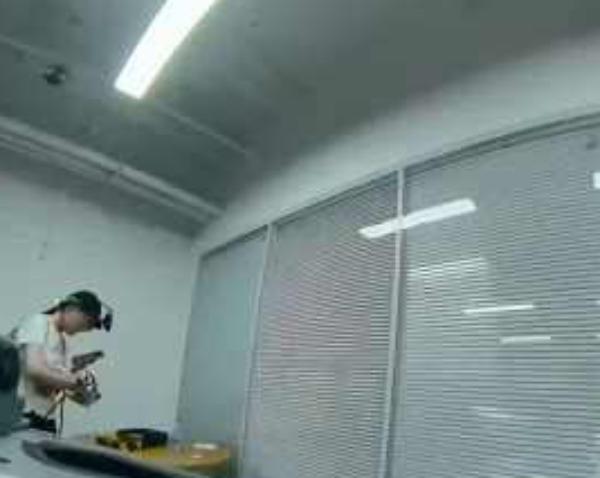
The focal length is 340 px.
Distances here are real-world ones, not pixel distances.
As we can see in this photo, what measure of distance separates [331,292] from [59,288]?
231.8cm

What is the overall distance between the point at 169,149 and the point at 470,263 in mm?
3128

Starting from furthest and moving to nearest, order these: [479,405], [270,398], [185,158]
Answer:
1. [185,158]
2. [270,398]
3. [479,405]

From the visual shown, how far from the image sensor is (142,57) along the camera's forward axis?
195.8 cm

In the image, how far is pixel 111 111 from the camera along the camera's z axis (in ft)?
10.512

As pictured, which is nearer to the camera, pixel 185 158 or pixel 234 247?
pixel 234 247

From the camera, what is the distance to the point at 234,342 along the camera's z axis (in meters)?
2.408

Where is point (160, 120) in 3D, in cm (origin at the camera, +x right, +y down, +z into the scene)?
(-132.8, -118.8, 332.0)

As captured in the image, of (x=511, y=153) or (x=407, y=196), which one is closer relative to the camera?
(x=511, y=153)

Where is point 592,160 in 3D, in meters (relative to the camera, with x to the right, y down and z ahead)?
(1.166, -0.410, 1.161)

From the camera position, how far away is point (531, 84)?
151.0 cm

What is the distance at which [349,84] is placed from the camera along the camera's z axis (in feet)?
8.671

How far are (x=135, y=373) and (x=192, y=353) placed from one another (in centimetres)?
52.9

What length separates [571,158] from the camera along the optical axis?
1230 millimetres

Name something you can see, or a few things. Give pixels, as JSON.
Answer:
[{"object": "person", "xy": [66, 362]}]

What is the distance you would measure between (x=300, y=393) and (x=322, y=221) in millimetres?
1089

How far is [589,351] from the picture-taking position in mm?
879

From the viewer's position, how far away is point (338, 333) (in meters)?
1.733
